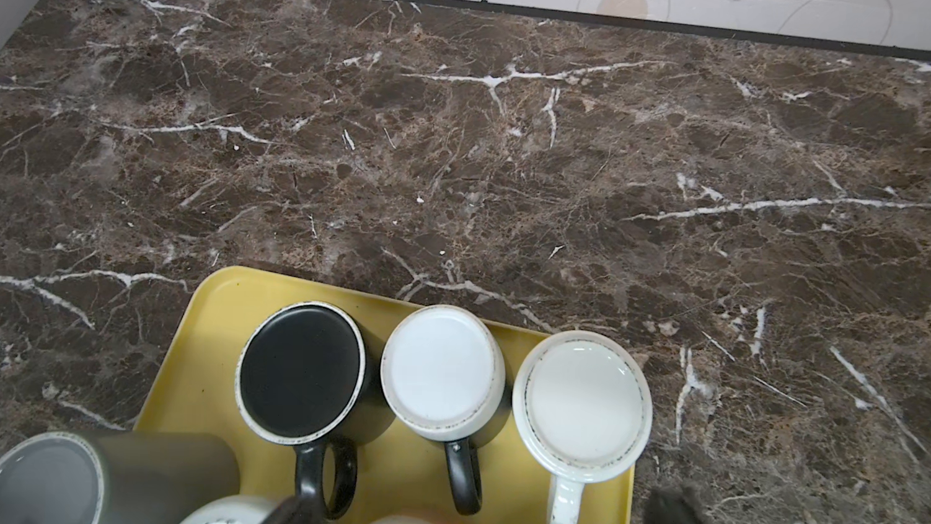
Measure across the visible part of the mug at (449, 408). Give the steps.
Actual span ≈ 5.7 cm
Opposite edges: (415, 431), (504, 373)
Span in pixels = √((504 − 415)² + (431 − 373)²) = 106 px
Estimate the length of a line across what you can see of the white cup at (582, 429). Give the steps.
Actual span ≈ 7.5 cm
Opposite edges: (526, 446), (652, 409)
Span in pixels = √((652 − 526)² + (446 − 409)²) = 131 px
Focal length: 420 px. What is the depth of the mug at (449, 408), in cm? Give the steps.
Depth = focal length × actual span / span in pixels = 420 × 5.7 / 106 = 22.6 cm
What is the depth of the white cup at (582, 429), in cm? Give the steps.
Depth = focal length × actual span / span in pixels = 420 × 7.5 / 131 = 24.0 cm
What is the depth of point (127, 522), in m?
0.222
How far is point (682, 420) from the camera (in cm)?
31.5
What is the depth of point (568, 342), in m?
0.256
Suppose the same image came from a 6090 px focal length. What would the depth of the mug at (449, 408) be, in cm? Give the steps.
Depth = focal length × actual span / span in pixels = 6090 × 5.7 / 106 = 327.5 cm
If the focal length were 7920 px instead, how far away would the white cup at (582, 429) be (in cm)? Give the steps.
Depth = focal length × actual span / span in pixels = 7920 × 7.5 / 131 = 453.4 cm
